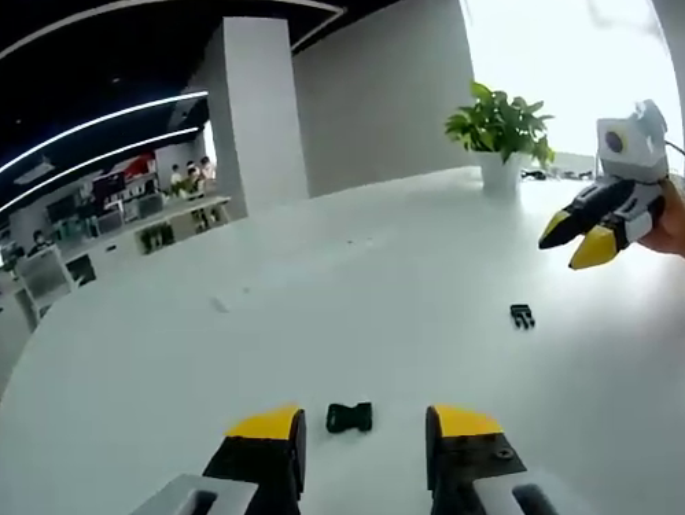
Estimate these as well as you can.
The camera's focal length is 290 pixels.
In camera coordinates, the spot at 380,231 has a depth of 547 millimetres.
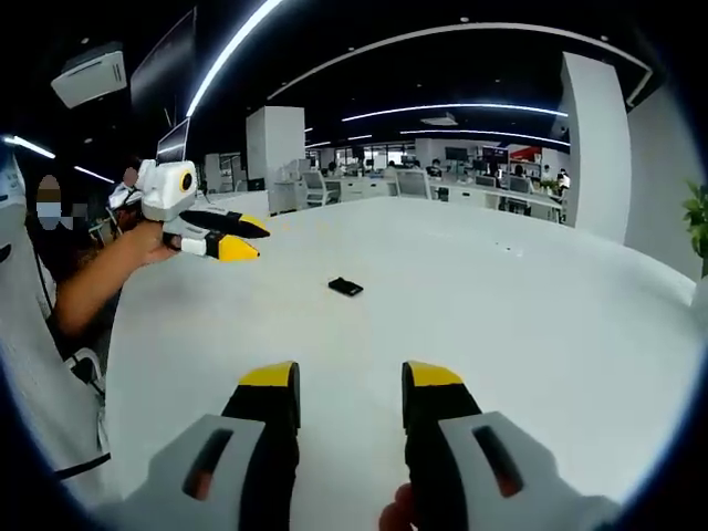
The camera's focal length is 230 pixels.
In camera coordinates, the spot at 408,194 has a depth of 2423 millimetres.
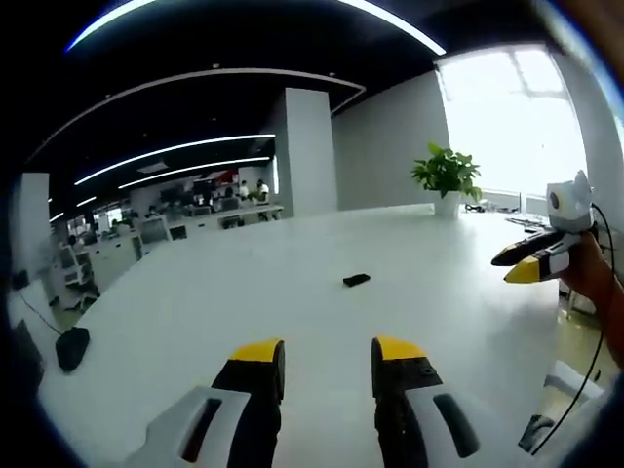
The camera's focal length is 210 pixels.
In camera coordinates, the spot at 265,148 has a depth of 4703 millimetres.
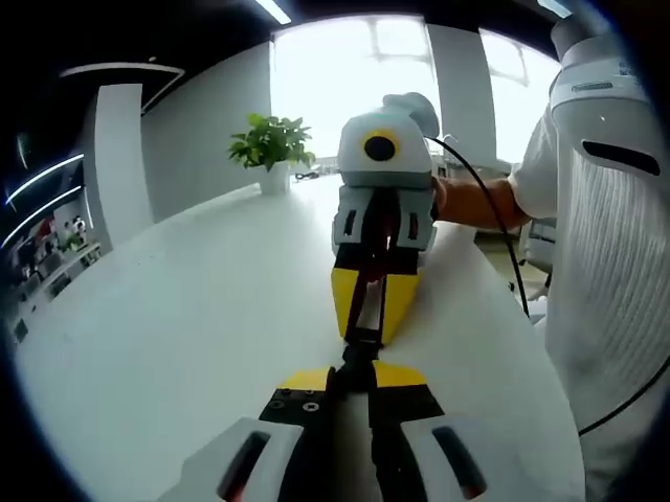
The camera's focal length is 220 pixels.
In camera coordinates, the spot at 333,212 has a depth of 465 millimetres.
